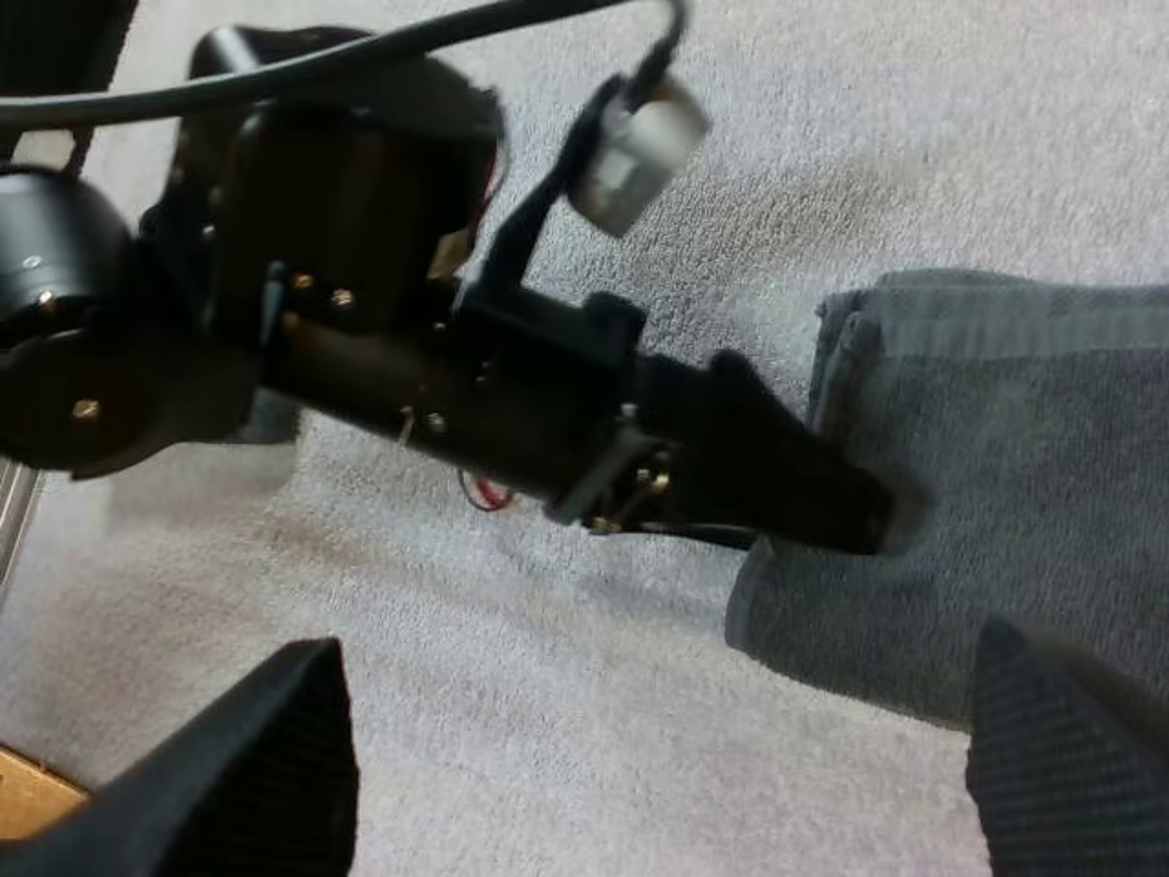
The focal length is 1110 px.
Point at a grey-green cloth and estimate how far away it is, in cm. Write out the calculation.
Location: (1005, 401)
Edges: (947, 273), (947, 722)
Size in the image = 722 - 273 = 449 px
Physical size ~ 16.0 cm
Distance from the camera = focal length * physical size / size in the image = 1110 * 16.0 / 449 = 39.6 cm
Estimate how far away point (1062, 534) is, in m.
0.362
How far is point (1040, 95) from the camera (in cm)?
40.8
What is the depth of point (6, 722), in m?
0.618
